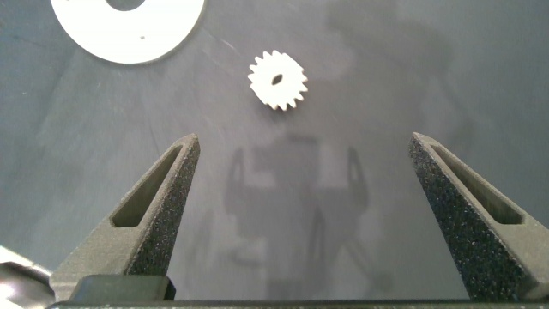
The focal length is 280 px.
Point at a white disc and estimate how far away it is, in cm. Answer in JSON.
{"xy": [129, 37], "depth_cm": 24.1}
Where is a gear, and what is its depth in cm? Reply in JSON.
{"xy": [277, 77], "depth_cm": 22.5}
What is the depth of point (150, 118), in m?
0.26
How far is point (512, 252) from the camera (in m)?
0.07
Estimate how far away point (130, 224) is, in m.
0.09
